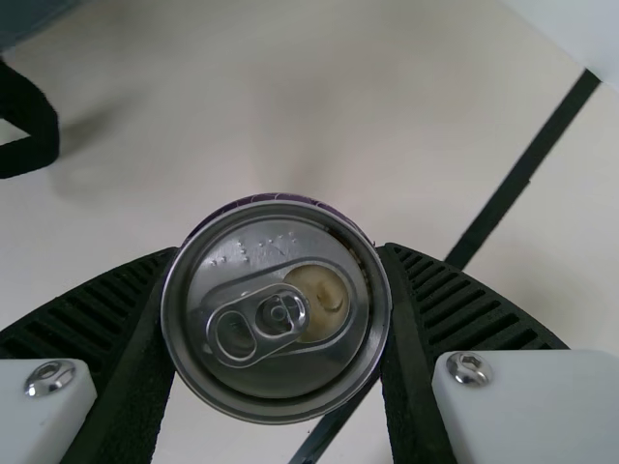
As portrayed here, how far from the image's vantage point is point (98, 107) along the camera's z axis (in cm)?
31.1

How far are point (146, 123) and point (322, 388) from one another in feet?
0.949

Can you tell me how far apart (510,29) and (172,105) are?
0.301 meters

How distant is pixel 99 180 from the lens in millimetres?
308

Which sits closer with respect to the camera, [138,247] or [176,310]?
[176,310]

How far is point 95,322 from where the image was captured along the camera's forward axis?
0.268 feet

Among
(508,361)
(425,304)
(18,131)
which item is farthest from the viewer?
(18,131)

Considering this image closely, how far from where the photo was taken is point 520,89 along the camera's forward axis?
33.0 centimetres

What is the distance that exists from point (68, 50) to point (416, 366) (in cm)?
37.1

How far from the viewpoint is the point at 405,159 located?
321 mm

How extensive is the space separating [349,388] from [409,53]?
31.3 centimetres

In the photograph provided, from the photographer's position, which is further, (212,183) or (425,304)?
(212,183)

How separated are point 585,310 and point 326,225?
0.333 meters

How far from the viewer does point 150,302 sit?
3.62 inches

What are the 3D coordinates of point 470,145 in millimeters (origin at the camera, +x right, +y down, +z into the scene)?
(138, -74, 325)

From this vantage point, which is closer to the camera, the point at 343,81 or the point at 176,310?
the point at 176,310

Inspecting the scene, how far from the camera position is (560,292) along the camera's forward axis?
1.058ft

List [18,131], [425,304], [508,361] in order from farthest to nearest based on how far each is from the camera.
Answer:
1. [18,131]
2. [425,304]
3. [508,361]

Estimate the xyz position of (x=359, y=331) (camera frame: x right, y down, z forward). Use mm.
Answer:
(12, 24, 93)

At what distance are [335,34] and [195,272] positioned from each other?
0.295 m

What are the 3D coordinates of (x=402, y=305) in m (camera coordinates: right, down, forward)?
(0.022, 0.018, 0.090)

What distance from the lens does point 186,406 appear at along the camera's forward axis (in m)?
0.302

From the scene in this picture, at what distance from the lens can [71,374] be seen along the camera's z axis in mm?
65
